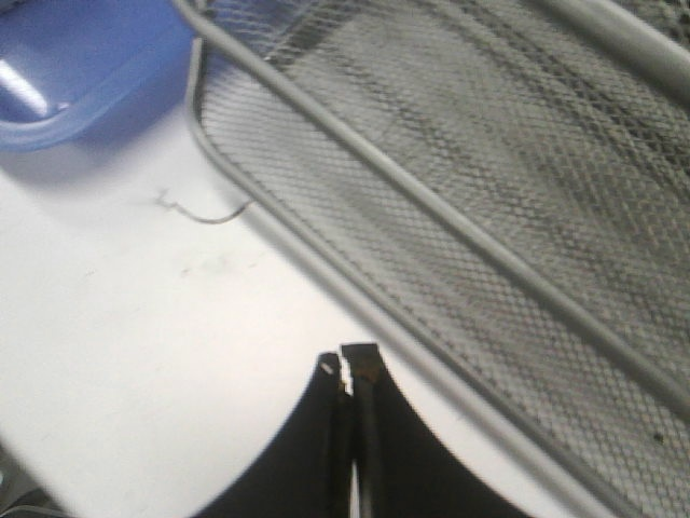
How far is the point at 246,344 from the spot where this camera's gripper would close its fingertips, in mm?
110

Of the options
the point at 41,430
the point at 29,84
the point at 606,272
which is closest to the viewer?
the point at 41,430

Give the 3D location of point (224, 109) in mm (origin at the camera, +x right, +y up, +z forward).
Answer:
(-56, 65, 255)

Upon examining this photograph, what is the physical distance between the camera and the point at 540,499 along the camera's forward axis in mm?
203

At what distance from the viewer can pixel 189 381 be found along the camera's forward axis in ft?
0.695

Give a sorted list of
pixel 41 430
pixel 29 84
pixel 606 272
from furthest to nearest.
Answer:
pixel 29 84 → pixel 606 272 → pixel 41 430

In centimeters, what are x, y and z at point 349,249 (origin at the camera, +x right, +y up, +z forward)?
(0.4, -0.1, 23.5)

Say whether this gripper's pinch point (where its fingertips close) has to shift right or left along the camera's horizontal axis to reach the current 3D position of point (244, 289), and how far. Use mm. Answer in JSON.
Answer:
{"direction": "left", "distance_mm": 45}

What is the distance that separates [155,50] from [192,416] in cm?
15.2

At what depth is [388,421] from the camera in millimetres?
83

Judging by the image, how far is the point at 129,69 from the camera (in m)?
0.224

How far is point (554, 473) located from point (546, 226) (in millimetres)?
102

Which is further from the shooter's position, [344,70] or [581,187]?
[344,70]

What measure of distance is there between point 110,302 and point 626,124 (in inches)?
9.80

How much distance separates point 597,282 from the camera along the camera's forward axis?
23.0 centimetres

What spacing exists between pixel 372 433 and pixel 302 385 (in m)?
0.137

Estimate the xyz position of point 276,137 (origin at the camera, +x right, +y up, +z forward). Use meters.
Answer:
(-0.031, 0.052, 0.252)

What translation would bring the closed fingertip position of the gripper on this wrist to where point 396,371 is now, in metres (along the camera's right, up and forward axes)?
(0.019, -0.019, 0.101)

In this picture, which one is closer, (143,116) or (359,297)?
(359,297)

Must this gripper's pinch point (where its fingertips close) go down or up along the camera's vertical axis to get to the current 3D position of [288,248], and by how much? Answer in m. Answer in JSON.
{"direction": "up", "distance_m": 0.031}

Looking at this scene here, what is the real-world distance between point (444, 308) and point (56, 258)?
16.6cm

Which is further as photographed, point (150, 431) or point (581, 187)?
point (581, 187)

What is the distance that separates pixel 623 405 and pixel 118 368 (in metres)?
0.202

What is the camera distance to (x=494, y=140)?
254mm

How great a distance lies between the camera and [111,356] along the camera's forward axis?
214 mm

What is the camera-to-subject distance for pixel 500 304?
0.227m

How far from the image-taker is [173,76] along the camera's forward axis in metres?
0.254
